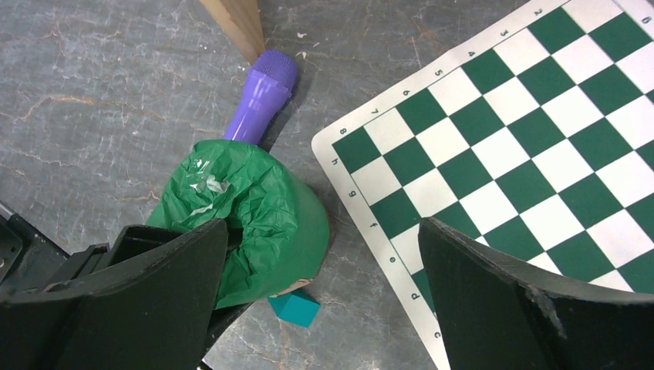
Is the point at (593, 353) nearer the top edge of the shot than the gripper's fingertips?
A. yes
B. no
B
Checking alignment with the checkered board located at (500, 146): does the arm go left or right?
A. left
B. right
B
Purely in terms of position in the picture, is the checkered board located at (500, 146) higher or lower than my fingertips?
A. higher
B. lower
A
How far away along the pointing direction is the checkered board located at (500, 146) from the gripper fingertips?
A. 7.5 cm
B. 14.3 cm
B
